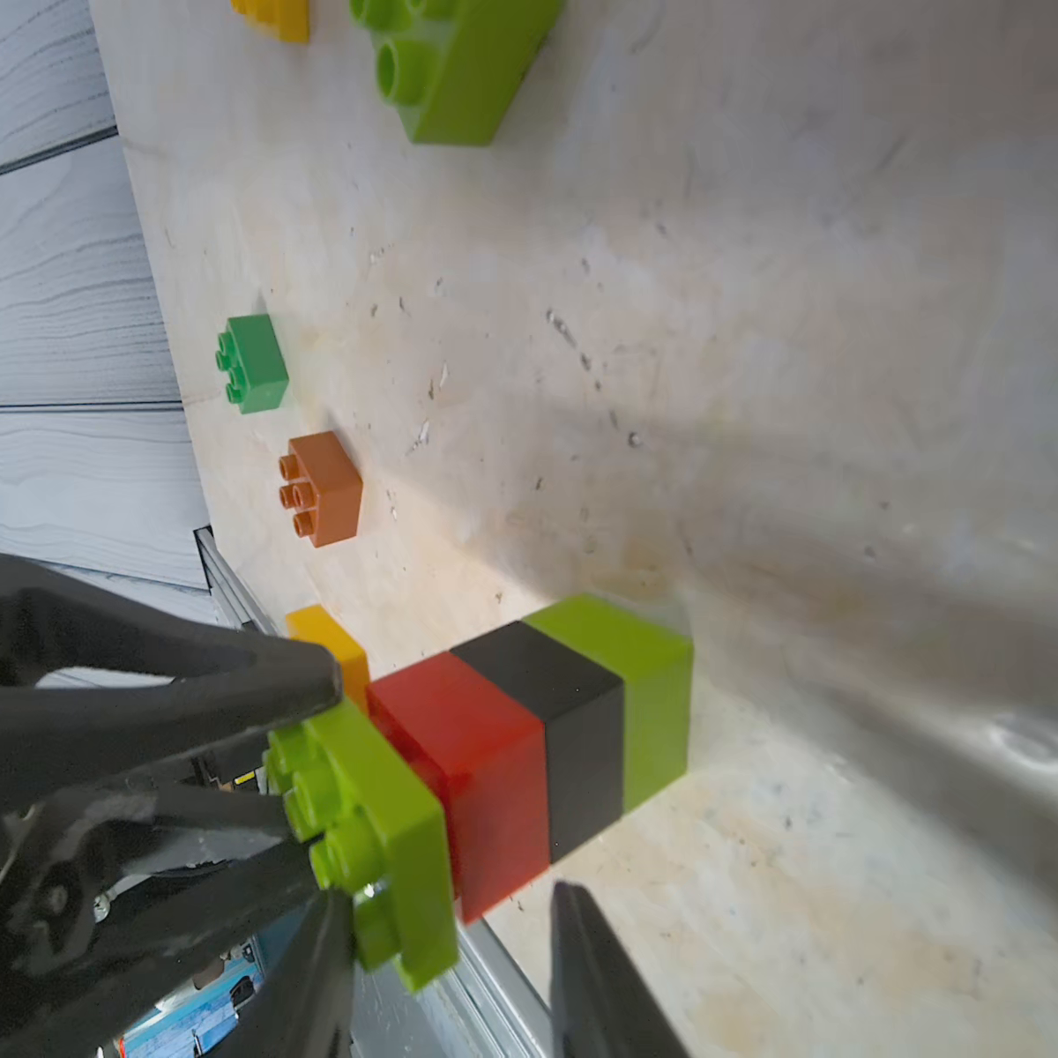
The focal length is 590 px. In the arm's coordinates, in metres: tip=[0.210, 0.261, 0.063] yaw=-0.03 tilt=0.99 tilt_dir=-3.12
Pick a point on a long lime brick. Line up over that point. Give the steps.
Long lime brick: at (400, 826)
Going straight down, the gripper lands at: (466, 897)
Gap right in the picture ≈ -0.003 m
Gap up in the picture ≈ 0.020 m
Picture right, in the arm's axes = (cos(yaw), sin(yaw)) = (cos(-0.03), sin(-0.03)) = (1.000, -0.030)
Picture up, in the arm's axes = (-sin(yaw), cos(yaw)) = (0.030, 1.000)
Move = gap right × picture right + gap up × picture up = -0.003 × (1.000, -0.030) + 0.020 × (0.030, 1.000) = (-0.002, 0.020) m
New position = tip + move = (0.210, 0.261) + (-0.002, 0.020) = (0.208, 0.281) m
Distance to move = √((-0.002)² + 0.020²) = 0.02010 m
Already lined up (within 0.02 m)? 0.02010 ≥ 0.02, so no
